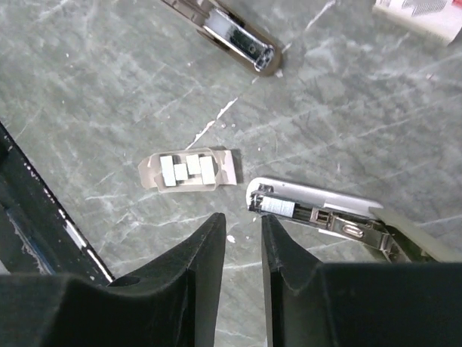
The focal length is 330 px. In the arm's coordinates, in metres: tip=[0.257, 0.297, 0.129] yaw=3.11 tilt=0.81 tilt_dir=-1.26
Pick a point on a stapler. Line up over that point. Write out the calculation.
Stapler: pixel (349, 217)
Spot straight below the gripper: (294, 189)
Offset right in the image: about 0.041 m
Offset up in the image: about -0.015 m
Image right, in the arm's axes = (cos(yaw), sin(yaw)) = (cos(3.11), sin(3.11)) = (-1.000, 0.032)
Image up, in the arm's axes = (-sin(yaw), cos(yaw)) = (-0.032, -1.000)
Move = offset right * image right + offset up * image up = 0.041 * (-1.000, 0.032) + (-0.015) * (-0.032, -1.000) = (-0.041, 0.016) m
New position = tip + move = (0.257, 0.297) + (-0.041, 0.016) = (0.216, 0.313) m
Length of the move = sqrt((-0.041)^2 + 0.016^2) = 0.044 m
Lined up to begin with (within 0.02 m)? 0.044 >= 0.02, so no
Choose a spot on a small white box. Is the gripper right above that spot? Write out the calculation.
Small white box: pixel (180, 166)
Spot straight below the gripper: (294, 189)
Offset right in the image: about -0.101 m
Offset up in the image: about 0.014 m
Image right, in the arm's axes = (cos(yaw), sin(yaw)) = (cos(3.11), sin(3.11)) = (-1.000, 0.032)
Image up, in the arm's axes = (-sin(yaw), cos(yaw)) = (-0.032, -1.000)
Move = offset right * image right + offset up * image up = -0.101 * (-1.000, 0.032) + 0.014 * (-0.032, -1.000) = (0.101, -0.017) m
New position = tip + move = (0.257, 0.297) + (0.101, -0.017) = (0.358, 0.280) m
Length of the move = sqrt(0.101^2 + (-0.017)^2) = 0.102 m
Lined up (within 0.02 m)? 0.102 >= 0.02, so no
